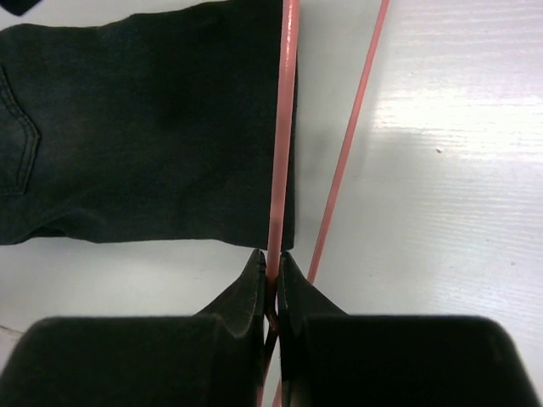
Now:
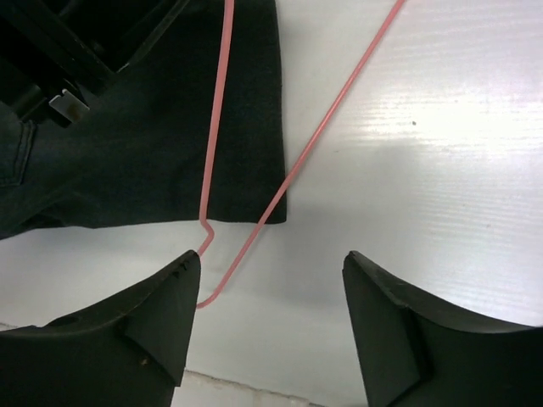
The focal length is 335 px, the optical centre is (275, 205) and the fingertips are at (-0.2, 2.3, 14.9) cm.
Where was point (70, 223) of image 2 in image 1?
[74, 237]
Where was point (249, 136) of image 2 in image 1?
[259, 159]
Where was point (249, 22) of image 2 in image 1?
[263, 34]
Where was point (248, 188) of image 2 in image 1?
[256, 211]
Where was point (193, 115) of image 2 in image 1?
[202, 132]
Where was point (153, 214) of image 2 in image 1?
[159, 232]
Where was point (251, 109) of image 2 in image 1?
[263, 130]
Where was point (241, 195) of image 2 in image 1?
[249, 218]
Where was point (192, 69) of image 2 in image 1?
[203, 84]
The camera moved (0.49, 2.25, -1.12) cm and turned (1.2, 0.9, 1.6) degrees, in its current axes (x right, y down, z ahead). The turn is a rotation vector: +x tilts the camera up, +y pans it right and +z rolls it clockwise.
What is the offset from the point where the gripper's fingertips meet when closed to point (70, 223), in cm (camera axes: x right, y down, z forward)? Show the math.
In image 1: (74, 237)
Lens distortion: small
With the camera's turn undone = (74, 237) rotated by (-1.2, -0.9, -1.6) degrees = (67, 250)
Shift in y = 250 - 223 = 27 px
Pixels from centre = 250 - 205 = 45 px
Depth = (focal length * move down - pixels from centre * move ahead) / shift = (335 * 2.25 - 45 * (-1.12)) / 27 = (753.75 - (-50.4)) / 27 = 804.15 / 27 = 29.8 cm
Right of the camera ≈ -18.5 cm
Down from the camera ≈ 1.6 cm
From the fingertips = (right, down, depth) - fingertips = (-18.5, 1.6, 29.8) - (-0.2, 2.3, 14.9) = (-18.3, -0.7, 14.9) cm
If I closed now, would that point be between the fingertips? no
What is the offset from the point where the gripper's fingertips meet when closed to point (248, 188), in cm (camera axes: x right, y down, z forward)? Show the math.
In image 1: (256, 211)
Lens distortion: small
With the camera's turn undone = (256, 211) rotated by (-1.2, -0.9, -1.6) degrees = (251, 219)
Shift in y = 219 - 188 = 31 px
Pixels from centre = 219 - 205 = 14 px
Depth = (focal length * move down - pixels from centre * move ahead) / shift = (335 * 2.25 - 14 * (-1.12)) / 31 = (753.75 - (-15.68)) / 31 = 769.43 / 31 = 24.8 cm
Right of the camera = (x - centre x) * depth / focal length = (248 - 275) * 24.8 / 335 = -2.0 cm
Down from the camera = (y - centre y) * depth / focal length = (188 - 205) * 24.8 / 335 = -1.3 cm
From the fingertips = (right, down, depth) - fingertips = (-2.0, -1.3, 24.8) - (-0.2, 2.3, 14.9) = (-1.8, -3.6, 9.9) cm
If I closed now, would that point be between the fingertips? no
